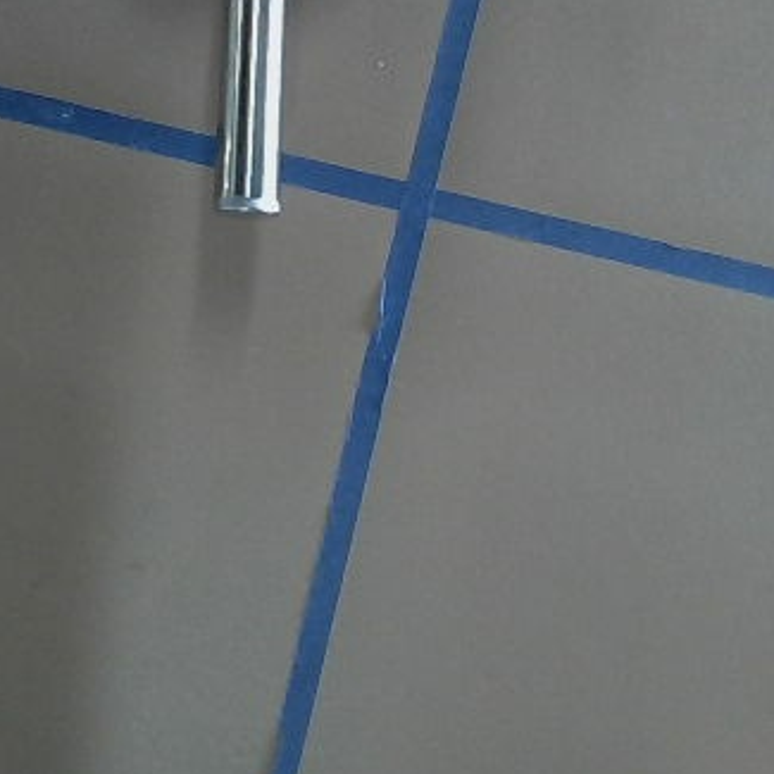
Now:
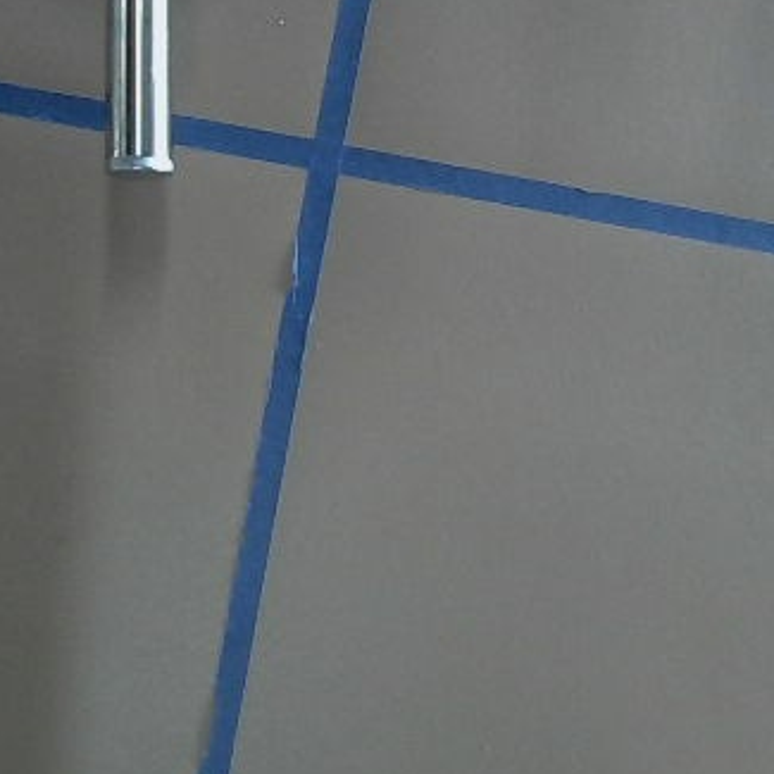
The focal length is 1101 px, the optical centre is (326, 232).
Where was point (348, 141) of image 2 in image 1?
[441, 185]
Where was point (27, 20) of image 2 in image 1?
[130, 50]
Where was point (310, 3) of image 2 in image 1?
[410, 47]
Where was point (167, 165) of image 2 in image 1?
[274, 207]
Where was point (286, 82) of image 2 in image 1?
[382, 123]
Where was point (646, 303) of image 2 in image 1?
[727, 361]
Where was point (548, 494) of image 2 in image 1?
[620, 545]
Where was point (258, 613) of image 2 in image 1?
[327, 649]
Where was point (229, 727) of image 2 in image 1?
[292, 761]
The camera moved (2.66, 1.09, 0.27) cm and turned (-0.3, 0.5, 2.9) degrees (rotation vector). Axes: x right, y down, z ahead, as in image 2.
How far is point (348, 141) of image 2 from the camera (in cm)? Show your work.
Same point in image 1: (441, 185)
Lens distortion: small
With the camera's turn undone = (441, 185) rotated by (0.3, -0.5, -2.9) degrees = (429, 174)
Disparity in x = 429 - 348 = 81 px
Pixels from centre = 429 - 326 = 103 px
Depth = (focal length * move right - pixels from centre * move ahead) / disparity = (1101 * 2.66 - 103 * 0.27) / 81 = (2928.66 - 27.81) / 81 = 2900.85 / 81 = 35.8 cm
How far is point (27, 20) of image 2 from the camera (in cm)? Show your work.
Same point in image 1: (130, 50)
Lens distortion: small
With the camera's turn undone = (130, 50) rotated by (0.3, -0.5, -2.9) degrees = (111, 54)
Disparity in x = 111 - 27 = 84 px
Pixels from centre = 111 - 326 = -215 px
Depth = (focal length * move right - pixels from centre * move ahead) / disparity = (1101 * 2.66 - (-215) * 0.27) / 84 = (2928.66 - (-58.05)) / 84 = 2986.71 / 84 = 35.6 cm
